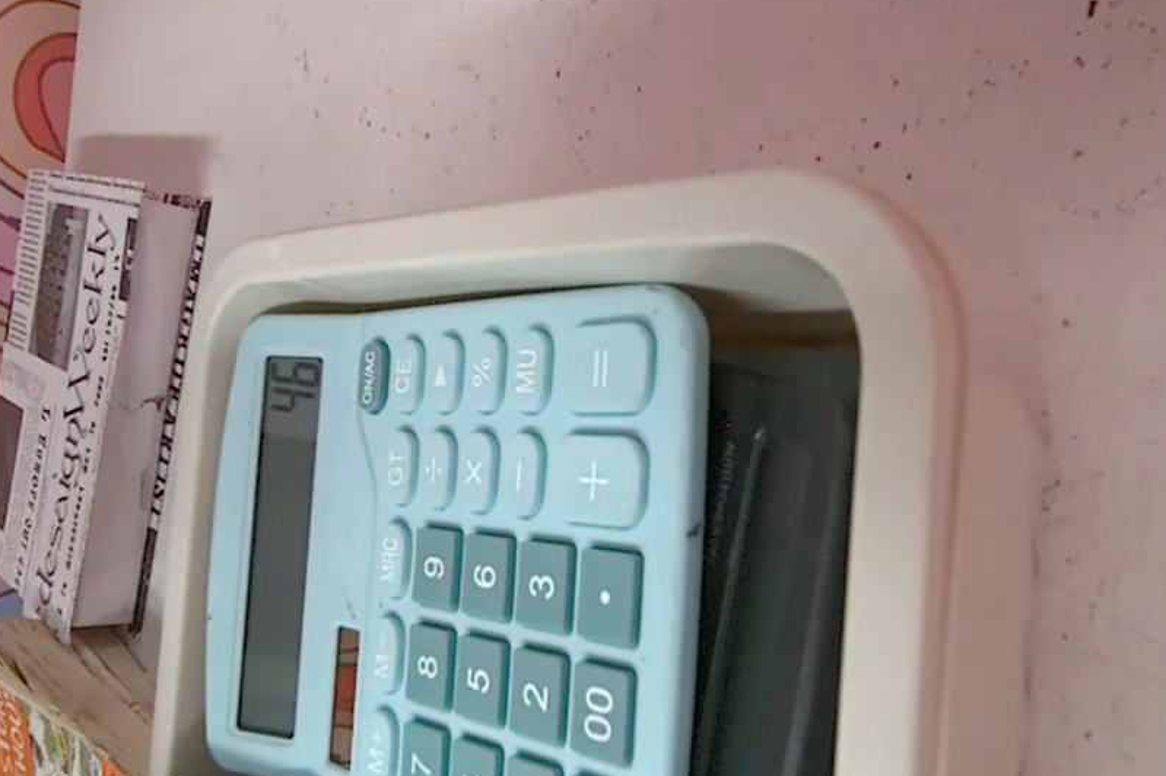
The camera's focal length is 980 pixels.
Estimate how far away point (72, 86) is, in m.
0.725
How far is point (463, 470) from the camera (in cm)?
23.4
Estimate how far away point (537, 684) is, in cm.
21.1
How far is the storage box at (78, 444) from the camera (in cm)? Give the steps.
Physical size ≈ 24.9 cm
Edges: (50, 625), (121, 180)
Apparent size = √((121 - 50)² + (625 - 180)²) = 451 px
Depth = focal length × physical size / apparent size = 980 × 24.9 / 451 = 54.1 cm
